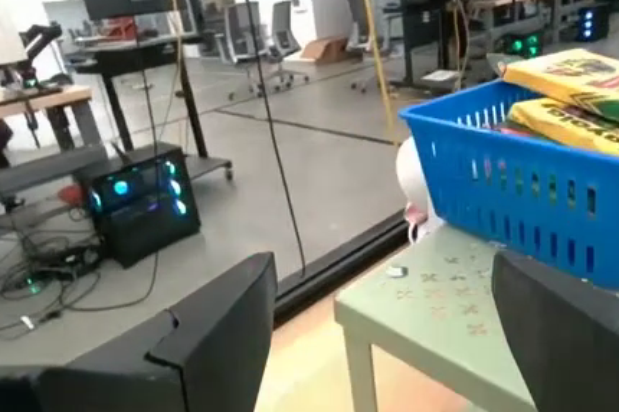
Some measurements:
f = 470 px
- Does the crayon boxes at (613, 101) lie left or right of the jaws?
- Hmm, right.
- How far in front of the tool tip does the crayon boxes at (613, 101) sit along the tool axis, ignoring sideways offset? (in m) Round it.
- Roughly 0.12 m ahead of the tips.
